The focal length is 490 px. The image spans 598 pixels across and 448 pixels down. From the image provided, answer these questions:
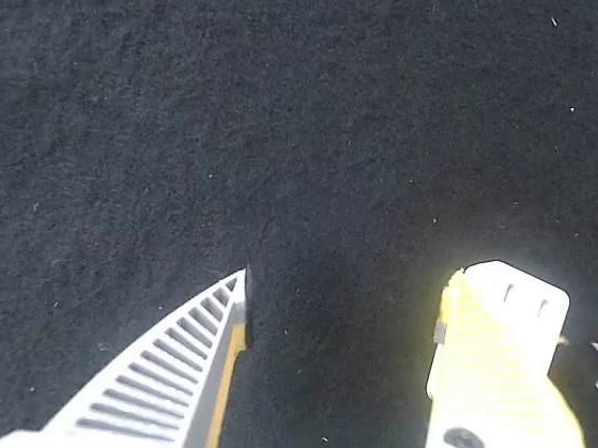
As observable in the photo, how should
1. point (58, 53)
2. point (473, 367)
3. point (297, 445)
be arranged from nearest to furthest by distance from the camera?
point (473, 367)
point (297, 445)
point (58, 53)

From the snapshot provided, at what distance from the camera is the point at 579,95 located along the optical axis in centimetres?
19.7

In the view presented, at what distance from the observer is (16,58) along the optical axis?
6.80 inches

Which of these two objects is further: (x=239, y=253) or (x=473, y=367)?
(x=239, y=253)

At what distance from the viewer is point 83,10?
0.591ft

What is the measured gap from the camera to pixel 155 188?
168mm

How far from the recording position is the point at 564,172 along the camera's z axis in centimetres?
18.8

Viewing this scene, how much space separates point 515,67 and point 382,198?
81mm

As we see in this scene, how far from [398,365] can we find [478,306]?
5.5 centimetres

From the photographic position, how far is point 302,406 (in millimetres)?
157

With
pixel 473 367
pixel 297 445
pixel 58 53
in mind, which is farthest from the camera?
pixel 58 53

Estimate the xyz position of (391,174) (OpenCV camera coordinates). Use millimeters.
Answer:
(34, -18, 179)

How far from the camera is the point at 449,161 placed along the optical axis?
184mm

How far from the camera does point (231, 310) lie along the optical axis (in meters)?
0.12

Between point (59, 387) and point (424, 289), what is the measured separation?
121mm

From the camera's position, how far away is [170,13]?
0.604 ft

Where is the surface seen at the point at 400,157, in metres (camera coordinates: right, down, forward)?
(0.038, -0.025, 0.181)

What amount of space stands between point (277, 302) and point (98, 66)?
0.348ft

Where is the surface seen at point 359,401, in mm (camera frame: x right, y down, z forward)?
(20, 58, 159)

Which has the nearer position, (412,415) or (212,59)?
(412,415)

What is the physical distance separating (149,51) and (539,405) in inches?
6.51

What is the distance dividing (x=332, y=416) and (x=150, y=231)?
8.5 centimetres
